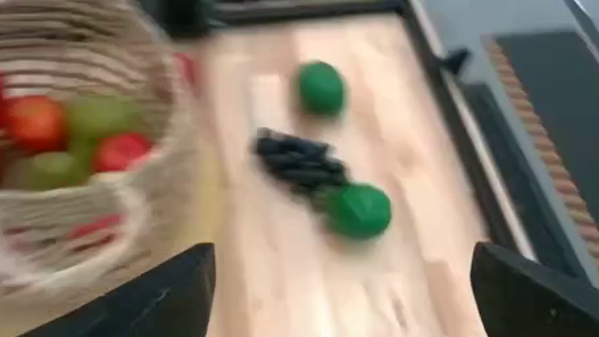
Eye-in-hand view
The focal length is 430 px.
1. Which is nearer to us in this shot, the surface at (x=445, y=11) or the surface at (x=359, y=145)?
The surface at (x=359, y=145).
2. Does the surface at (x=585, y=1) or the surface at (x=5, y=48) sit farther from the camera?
The surface at (x=585, y=1).
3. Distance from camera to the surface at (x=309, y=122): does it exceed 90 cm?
No.
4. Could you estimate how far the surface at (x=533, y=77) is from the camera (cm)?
188.6 cm.
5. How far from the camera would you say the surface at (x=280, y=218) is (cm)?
54.6 cm.
